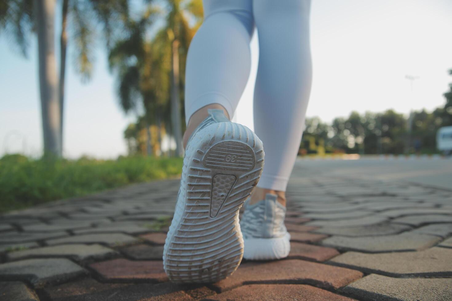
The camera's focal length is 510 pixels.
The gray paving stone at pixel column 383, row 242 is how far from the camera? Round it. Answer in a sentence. Measured from the camera, the gray paving stone at pixel column 383, row 242 is 99 cm away.
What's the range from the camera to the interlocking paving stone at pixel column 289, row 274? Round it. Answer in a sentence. In camera coordinates, the interlocking paving stone at pixel column 289, row 274 has a depth of 82 cm.
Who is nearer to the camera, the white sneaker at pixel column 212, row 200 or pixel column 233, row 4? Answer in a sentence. Comparing how far the white sneaker at pixel column 212, row 200 and pixel column 233, row 4 are from the camera, the nearer is the white sneaker at pixel column 212, row 200.
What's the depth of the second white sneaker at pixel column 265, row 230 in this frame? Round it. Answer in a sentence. The second white sneaker at pixel column 265, row 230 lies at roughly 88 cm from the camera.
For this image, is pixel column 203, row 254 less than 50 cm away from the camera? no
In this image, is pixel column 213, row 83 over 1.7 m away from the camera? no
